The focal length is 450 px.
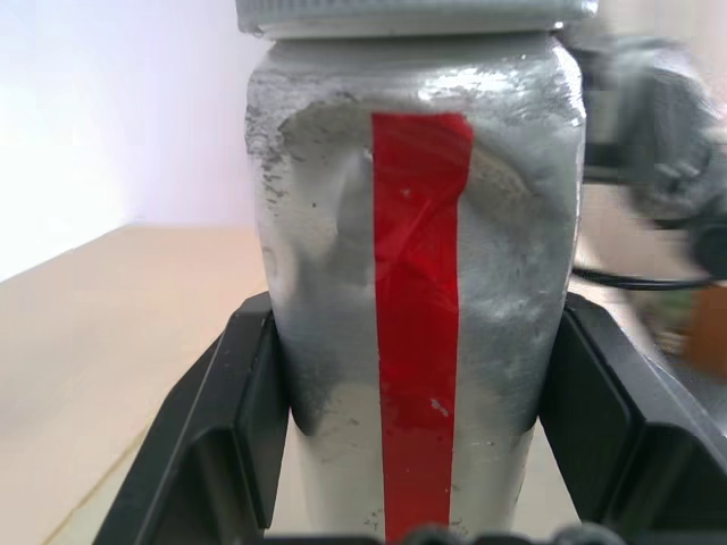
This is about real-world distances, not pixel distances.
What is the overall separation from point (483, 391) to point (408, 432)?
0.014 metres

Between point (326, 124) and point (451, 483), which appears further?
point (451, 483)

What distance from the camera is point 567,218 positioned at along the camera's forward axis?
2.42 inches

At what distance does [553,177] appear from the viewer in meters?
0.059

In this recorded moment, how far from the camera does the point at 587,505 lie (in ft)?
0.225

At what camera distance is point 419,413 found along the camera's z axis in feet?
0.232

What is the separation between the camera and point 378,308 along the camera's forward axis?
0.063 meters

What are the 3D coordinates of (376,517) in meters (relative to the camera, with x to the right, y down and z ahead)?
(0.003, 0.047, 0.085)

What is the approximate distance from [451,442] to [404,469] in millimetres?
10

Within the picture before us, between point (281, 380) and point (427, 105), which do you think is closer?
point (427, 105)

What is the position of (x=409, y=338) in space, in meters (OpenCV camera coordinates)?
(0.007, 0.009, 0.064)

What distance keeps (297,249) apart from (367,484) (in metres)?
0.046

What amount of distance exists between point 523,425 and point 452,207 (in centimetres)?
4.4

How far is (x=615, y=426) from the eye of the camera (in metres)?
0.061

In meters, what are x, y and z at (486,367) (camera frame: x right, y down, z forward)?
(0.019, 0.014, 0.067)

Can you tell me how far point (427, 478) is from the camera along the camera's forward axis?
0.256 feet

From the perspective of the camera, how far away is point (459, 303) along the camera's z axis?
6.1cm

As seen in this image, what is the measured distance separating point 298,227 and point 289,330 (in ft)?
0.059

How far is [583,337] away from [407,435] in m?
0.032

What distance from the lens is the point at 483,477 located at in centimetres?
8.0
